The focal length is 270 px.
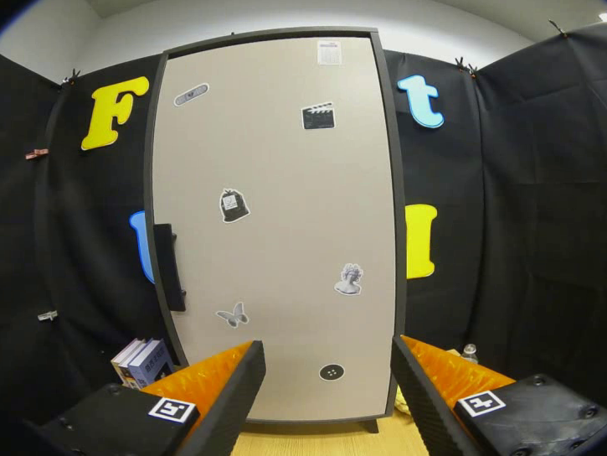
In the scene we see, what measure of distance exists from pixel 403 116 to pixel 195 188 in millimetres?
791

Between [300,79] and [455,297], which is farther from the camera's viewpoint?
[455,297]

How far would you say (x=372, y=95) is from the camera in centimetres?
31.1

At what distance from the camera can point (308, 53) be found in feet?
1.01

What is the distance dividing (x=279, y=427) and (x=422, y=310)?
0.68 m

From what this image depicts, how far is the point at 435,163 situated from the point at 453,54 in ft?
2.22

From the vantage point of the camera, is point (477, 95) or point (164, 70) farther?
point (477, 95)

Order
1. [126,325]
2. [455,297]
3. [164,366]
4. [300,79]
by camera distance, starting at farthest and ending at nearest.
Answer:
1. [455,297]
2. [126,325]
3. [164,366]
4. [300,79]

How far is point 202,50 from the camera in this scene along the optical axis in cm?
32.5

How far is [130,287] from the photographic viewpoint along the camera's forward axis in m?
0.74

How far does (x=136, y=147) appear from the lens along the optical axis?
2.437ft

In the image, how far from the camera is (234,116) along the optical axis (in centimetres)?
32.0

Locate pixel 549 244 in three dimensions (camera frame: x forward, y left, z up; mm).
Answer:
(615, -783, -62)

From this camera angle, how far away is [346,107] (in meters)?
0.31

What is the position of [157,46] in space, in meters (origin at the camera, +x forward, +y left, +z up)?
(0.760, 0.624, 0.845)

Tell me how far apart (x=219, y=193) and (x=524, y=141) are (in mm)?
987

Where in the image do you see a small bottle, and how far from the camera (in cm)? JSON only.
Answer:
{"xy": [470, 352], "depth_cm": 46.6}

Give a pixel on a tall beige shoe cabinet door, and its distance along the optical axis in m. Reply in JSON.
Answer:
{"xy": [277, 225], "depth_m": 0.334}

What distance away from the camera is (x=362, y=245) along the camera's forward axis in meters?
0.33

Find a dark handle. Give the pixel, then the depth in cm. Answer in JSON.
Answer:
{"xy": [168, 266], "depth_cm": 34.9}
